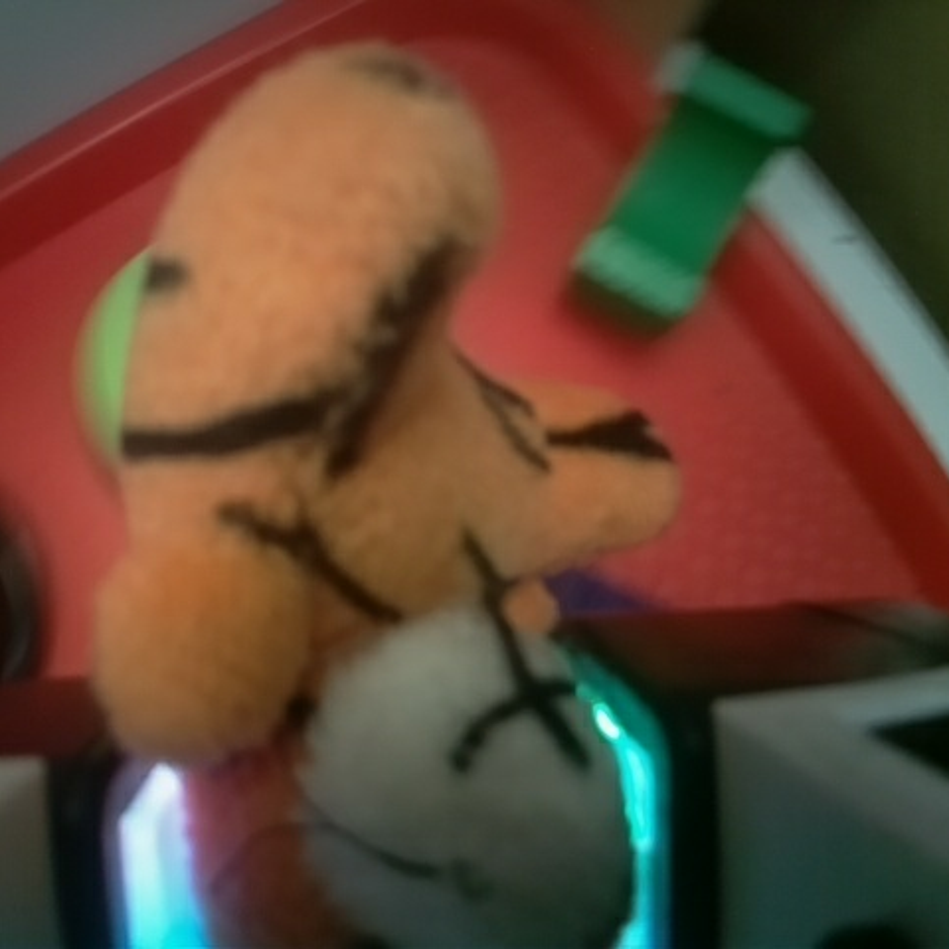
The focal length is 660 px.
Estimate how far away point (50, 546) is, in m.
0.174
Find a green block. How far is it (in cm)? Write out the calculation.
Pixel: (689, 188)
Endpoints: (634, 170), (737, 225)
Apparent span = sqrt((737 - 634)^2 + (225 - 170)^2) = 117 px
Physical span: about 3.1 cm
Distance = focal length * physical span / apparent span = 660 * 3.1 / 117 = 17.5 cm
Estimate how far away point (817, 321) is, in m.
0.175
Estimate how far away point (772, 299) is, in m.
0.180
